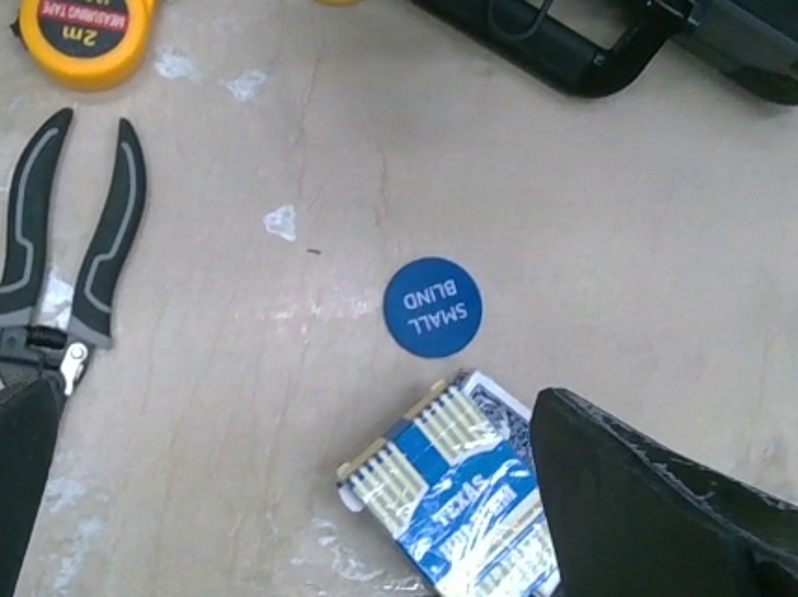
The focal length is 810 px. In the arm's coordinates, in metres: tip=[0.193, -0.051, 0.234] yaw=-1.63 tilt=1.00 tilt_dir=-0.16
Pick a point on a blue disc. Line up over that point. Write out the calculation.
Blue disc: pixel (434, 294)
Going straight down, the gripper lands at: (233, 392)
Offset right in the image: about 0.096 m
Offset up in the image: about 0.048 m
Image right, in the arm's axes = (cos(yaw), sin(yaw)) = (cos(-1.63), sin(-1.63)) = (-0.059, -0.998)
Image up, in the arm's axes = (-sin(yaw), cos(yaw)) = (0.998, -0.059)
Move = offset right * image right + offset up * image up = 0.096 * (-0.059, -0.998) + 0.048 * (0.998, -0.059) = (0.042, -0.099) m
Target = tip + move = (0.193, -0.051) + (0.042, -0.099) = (0.235, -0.150) m
Distance to move = sqrt(0.042^2 + (-0.099)^2) = 0.108 m
Lined up before moving (within 0.02 m)? 0.108 >= 0.02, so no
